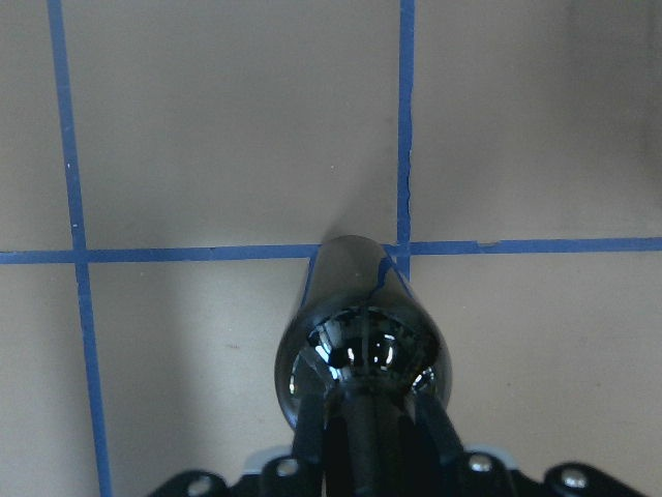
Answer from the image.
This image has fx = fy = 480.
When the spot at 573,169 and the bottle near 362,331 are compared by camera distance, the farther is the spot at 573,169.
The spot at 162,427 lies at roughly 38.2 cm from the camera.
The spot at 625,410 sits 37.5 cm from the camera.
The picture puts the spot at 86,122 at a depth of 34.2 cm.
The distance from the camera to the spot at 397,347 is 17.9 cm.
